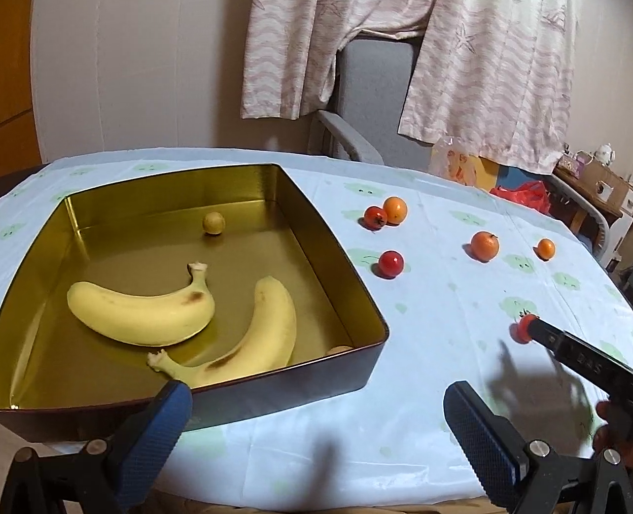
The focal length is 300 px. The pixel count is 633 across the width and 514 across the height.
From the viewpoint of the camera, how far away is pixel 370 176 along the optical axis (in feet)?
1.743

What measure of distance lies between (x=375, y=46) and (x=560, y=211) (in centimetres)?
131.7

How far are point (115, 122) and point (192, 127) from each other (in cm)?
39.4

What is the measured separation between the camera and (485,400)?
0.628 ft

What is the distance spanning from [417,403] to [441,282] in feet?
0.515

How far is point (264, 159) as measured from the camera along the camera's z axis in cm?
53.3

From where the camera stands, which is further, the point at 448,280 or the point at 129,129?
the point at 129,129

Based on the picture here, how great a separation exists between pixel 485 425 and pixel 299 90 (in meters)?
1.167

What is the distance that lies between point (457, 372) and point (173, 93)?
140.7 centimetres

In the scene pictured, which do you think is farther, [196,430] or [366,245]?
[366,245]

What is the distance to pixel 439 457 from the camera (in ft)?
0.510

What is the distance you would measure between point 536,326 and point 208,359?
0.273 metres

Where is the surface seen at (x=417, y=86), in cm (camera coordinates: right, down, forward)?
(37.5, -65.5, 97.3)

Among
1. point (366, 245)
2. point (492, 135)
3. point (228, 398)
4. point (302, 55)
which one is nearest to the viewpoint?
point (228, 398)

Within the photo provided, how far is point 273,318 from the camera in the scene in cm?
19.8

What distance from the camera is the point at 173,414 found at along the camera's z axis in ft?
0.268

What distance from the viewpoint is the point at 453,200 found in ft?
1.687

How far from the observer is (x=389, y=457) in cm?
15.6

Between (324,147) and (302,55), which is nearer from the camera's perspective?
(302,55)

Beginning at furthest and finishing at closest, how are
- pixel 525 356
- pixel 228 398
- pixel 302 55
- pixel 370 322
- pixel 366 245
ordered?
pixel 302 55, pixel 366 245, pixel 525 356, pixel 370 322, pixel 228 398

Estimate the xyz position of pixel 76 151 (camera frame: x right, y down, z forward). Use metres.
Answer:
(-1.199, -0.579, 1.102)

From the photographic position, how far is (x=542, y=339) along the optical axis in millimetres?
201

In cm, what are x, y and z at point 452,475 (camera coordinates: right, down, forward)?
(9.1, 14.1, 14.5)
